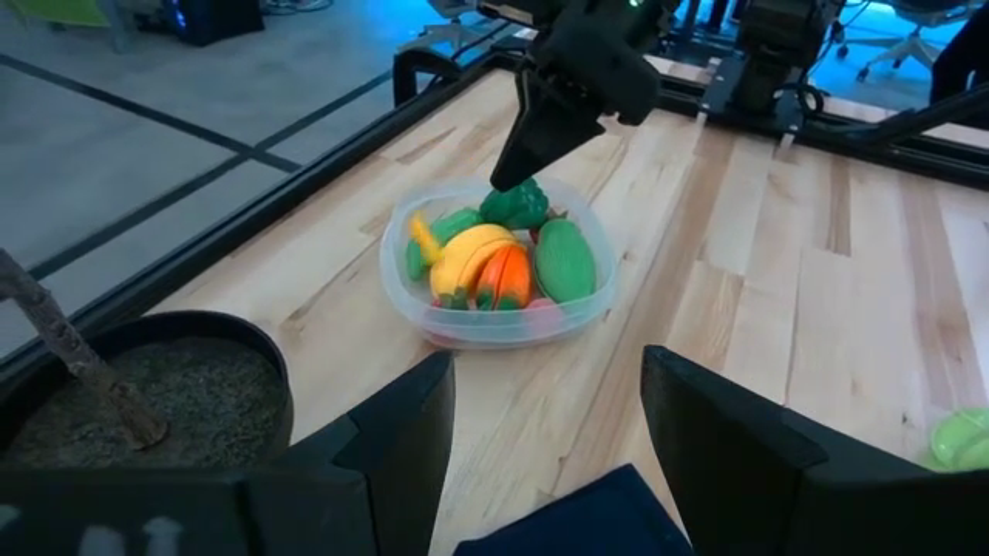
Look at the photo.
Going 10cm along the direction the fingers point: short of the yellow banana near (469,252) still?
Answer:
yes
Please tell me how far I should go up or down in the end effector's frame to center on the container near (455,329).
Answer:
down 0.085m
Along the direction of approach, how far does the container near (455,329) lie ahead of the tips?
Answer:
0.202m
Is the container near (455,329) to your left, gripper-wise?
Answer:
yes
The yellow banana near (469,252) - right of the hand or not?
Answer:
no
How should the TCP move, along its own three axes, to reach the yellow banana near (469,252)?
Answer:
left 0.035m, then down 0.055m, then forward 0.277m
